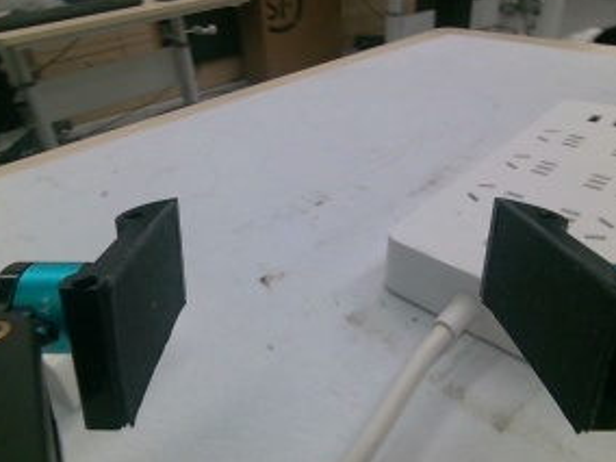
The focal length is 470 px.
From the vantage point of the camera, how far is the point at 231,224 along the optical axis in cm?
27.7

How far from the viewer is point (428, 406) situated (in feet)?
0.557

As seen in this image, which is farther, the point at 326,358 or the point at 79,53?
the point at 79,53

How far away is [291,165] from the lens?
1.102 feet

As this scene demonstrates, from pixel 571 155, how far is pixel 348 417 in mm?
191

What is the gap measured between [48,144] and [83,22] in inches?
22.16

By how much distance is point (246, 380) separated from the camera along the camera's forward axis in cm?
18.4

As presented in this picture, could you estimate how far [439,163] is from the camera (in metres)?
0.323

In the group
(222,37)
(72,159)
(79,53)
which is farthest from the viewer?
(222,37)

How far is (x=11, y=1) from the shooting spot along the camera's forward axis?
131.1 cm

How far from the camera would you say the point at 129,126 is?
42.3 cm

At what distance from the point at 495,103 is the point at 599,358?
38.2 centimetres

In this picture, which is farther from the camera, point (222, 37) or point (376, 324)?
point (222, 37)

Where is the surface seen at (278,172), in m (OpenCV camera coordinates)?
(-0.021, -0.041, 0.329)

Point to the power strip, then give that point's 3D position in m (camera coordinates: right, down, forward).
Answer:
(580, 172), at (0.138, -0.030, 0.242)

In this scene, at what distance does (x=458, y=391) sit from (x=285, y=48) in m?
2.592

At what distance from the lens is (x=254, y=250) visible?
254 millimetres

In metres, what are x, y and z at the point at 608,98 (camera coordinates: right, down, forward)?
(0.254, -0.112, 0.402)
